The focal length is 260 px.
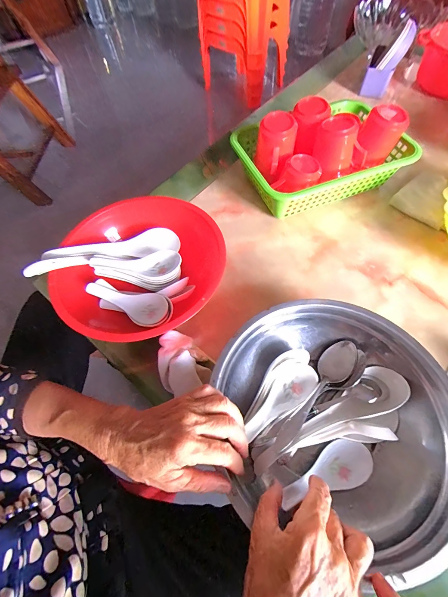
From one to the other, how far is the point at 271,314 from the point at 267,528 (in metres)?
0.209

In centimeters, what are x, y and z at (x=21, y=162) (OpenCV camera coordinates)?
(-111.5, -74.9, 139.8)

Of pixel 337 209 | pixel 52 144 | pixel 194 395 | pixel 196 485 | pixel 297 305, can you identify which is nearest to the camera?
pixel 196 485

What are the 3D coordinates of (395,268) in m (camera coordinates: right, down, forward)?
(0.287, -0.051, 0.444)

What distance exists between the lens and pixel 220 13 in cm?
148.6

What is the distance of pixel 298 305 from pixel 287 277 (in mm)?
111

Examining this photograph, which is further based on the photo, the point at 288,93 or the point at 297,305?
the point at 288,93

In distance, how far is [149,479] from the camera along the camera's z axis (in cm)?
23.1

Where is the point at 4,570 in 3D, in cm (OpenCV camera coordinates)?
(-16.3, 20.3, 19.3)

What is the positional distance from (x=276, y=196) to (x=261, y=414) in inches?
13.16

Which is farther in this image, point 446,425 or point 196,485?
point 446,425

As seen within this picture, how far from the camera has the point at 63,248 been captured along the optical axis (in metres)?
0.387

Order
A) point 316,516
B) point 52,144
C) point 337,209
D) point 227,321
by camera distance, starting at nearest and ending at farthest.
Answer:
point 316,516 → point 227,321 → point 337,209 → point 52,144

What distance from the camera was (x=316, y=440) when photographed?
297mm

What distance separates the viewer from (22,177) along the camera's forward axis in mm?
1125

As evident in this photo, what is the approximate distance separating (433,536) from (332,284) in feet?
0.985

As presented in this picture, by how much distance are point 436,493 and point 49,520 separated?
384 millimetres

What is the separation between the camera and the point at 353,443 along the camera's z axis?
31.6 centimetres

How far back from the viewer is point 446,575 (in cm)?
26.9

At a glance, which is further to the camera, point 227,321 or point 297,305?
point 227,321

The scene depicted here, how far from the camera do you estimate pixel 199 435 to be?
240mm

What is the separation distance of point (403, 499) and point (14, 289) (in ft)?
7.161

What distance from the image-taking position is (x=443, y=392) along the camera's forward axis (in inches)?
11.38
